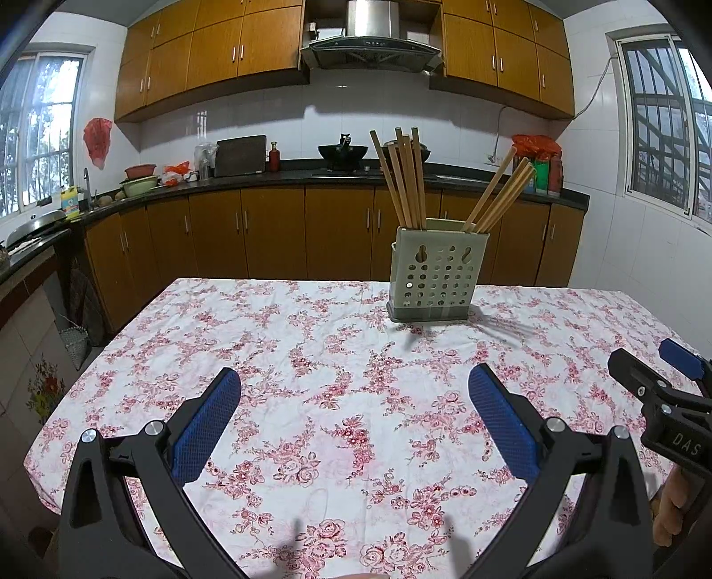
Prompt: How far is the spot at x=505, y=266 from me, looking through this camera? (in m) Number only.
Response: 1.624

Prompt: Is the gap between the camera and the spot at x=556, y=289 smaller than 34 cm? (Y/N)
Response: N

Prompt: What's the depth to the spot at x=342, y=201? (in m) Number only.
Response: 1.462

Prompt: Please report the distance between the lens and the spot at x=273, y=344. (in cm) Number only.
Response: 35.5

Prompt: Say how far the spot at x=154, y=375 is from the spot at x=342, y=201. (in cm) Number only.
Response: 134.5

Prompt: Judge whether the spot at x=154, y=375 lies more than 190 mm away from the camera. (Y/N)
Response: Y

